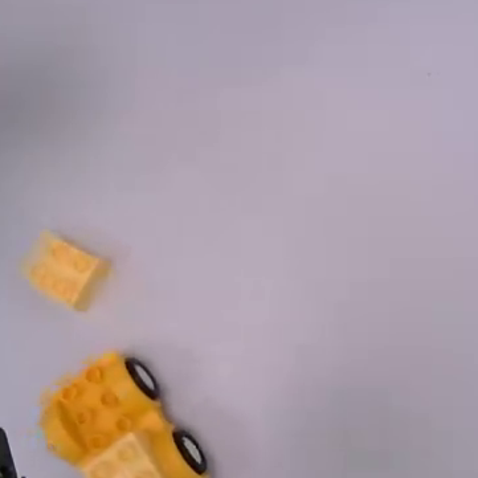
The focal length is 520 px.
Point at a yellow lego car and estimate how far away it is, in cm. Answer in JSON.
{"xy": [105, 423], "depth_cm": 28.0}
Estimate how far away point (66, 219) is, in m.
0.34
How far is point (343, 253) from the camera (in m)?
0.30
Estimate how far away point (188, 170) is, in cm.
33.1
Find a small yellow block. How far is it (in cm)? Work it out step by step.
Pixel: (64, 270)
Endpoints: (32, 255), (94, 287)
Size in the image = √((94 − 32)² + (287 − 255)²) = 70 px
True size ≈ 4.2 cm
Distance from the camera = focal length × true size ÷ size in the image = 520 × 4.2 ÷ 70 = 31.2 cm
